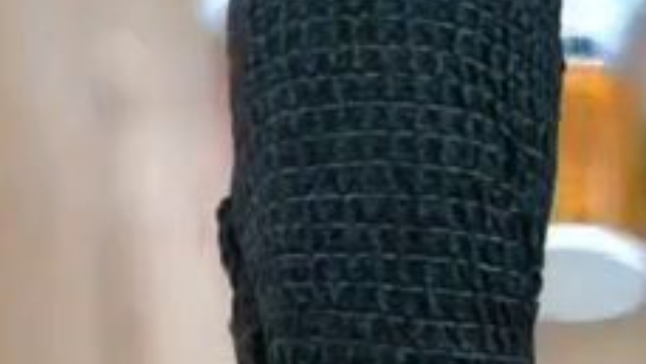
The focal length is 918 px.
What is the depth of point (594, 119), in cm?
28.9
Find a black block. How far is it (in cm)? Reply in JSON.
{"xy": [393, 139], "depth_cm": 8.9}
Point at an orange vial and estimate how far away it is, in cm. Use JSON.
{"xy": [599, 179], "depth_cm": 28.1}
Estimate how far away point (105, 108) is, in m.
0.353
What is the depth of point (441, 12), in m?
0.091
